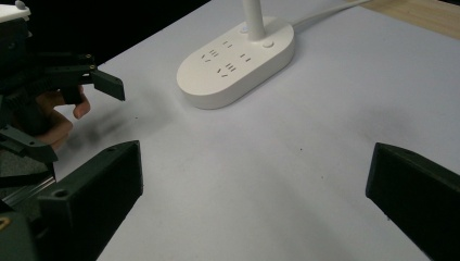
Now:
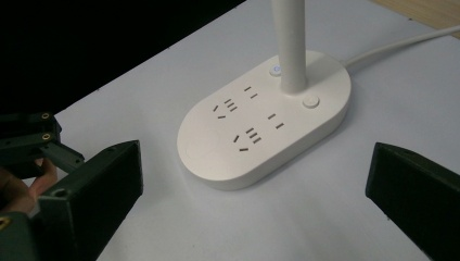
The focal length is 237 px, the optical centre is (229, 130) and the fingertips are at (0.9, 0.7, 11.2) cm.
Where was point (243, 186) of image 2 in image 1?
[224, 104]
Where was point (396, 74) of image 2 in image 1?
[326, 30]
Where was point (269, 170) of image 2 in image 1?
[243, 90]
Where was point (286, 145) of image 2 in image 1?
[253, 69]
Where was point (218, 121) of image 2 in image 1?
[205, 63]
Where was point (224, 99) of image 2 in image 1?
[208, 50]
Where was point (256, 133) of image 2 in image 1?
[232, 65]
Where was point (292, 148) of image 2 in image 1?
[257, 72]
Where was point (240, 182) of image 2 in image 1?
[222, 98]
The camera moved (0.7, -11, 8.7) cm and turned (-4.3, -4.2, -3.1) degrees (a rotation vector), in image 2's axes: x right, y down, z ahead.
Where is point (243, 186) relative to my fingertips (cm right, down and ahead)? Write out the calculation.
In image 1: (224, 104)
Lens distortion: small
Corrected for the turn = (224, 104) rotated by (4.3, 4.2, 3.1) degrees = (243, 86)
Parallax in y = 86 - 186 = -100 px
Pixels from centre = 86 - 130 = -44 px
Depth = (focal length · move down - pixels from centre · move ahead) / parallax = (237 · (-11) - (-44) · 8.7) / (-100) = (-2607 - (-382.8)) / (-100) = -2224.2 / (-100) = 22.2 cm
Right of the camera = (x - centre x) · depth / focal length = (243 - 229) · 22.2 / 237 = 1.3 cm
Down from the camera = (y - centre y) · depth / focal length = (186 - 130) · 22.2 / 237 = 5.2 cm
From the fingertips = (right, down, depth) - fingertips = (1.3, 5.2, 22.2) - (0.9, 0.7, 11.2) = (0.4, 4.5, 11.0) cm
Would the fingertips close on that exact spot? no
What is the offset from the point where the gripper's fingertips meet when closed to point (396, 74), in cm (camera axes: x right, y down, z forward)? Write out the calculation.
In image 1: (326, 30)
Lens distortion: small
Corrected for the turn = (326, 30) rotated by (4.3, 4.2, 3.1) degrees = (357, 11)
Parallax in y = 11 - 74 = -63 px
Pixels from centre = 11 - 130 = -119 px
Depth = (focal length · move down - pixels from centre · move ahead) / parallax = (237 · (-11) - (-119) · 8.7) / (-63) = (-2607 - (-1035.3)) / (-63) = -1571.7 / (-63) = 24.9 cm
Right of the camera ≈ 17.8 cm
Down from the camera ≈ -5.9 cm
From the fingertips = (right, down, depth) - fingertips = (17.8, -5.9, 24.9) - (0.9, 0.7, 11.2) = (16.9, -6.6, 13.7) cm
Would the fingertips close on that exact spot? no
